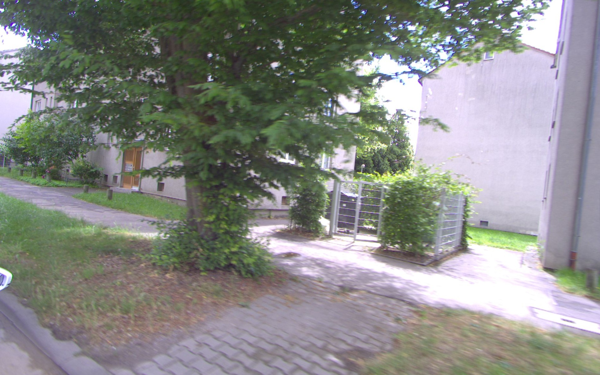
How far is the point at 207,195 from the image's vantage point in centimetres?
409

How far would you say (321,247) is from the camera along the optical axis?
24.9 feet

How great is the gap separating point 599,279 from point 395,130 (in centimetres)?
632

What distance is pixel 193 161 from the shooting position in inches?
145

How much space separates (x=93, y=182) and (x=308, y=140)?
16.7 meters

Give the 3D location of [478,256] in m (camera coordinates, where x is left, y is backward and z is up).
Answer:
(-5.42, -9.42, -1.78)

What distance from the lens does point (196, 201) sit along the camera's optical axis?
4383 millimetres

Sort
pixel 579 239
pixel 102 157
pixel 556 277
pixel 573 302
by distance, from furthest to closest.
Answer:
pixel 102 157, pixel 579 239, pixel 556 277, pixel 573 302

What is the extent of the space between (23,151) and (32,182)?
5.44m

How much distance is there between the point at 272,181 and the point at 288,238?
3936 millimetres

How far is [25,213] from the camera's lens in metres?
6.68

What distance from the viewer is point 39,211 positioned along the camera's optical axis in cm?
737

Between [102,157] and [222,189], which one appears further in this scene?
[102,157]

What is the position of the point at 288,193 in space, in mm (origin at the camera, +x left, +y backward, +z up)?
(164, -3918, 25)

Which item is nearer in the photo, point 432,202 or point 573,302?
point 573,302

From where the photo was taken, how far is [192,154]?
396 cm

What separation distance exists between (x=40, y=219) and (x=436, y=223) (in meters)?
8.93

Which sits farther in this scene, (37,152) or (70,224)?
(37,152)

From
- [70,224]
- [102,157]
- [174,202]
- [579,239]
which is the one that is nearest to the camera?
[70,224]

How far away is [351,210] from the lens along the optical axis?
9195mm

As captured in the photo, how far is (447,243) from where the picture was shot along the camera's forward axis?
8.83 metres

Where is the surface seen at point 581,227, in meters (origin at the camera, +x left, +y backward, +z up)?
(-7.09, -7.82, -0.76)

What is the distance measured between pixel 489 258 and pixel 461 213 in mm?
1543
